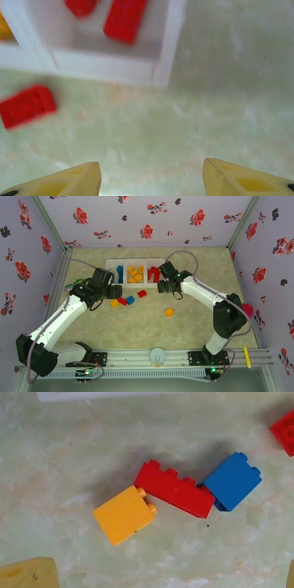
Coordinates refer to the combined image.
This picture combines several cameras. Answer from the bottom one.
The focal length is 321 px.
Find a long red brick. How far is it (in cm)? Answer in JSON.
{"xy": [174, 488], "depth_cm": 25.2}
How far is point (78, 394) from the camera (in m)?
0.255
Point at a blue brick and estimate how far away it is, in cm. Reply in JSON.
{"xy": [231, 480], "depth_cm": 25.8}
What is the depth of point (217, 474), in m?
0.258
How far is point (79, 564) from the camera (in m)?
0.265
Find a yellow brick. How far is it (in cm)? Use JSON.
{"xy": [124, 514], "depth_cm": 24.5}
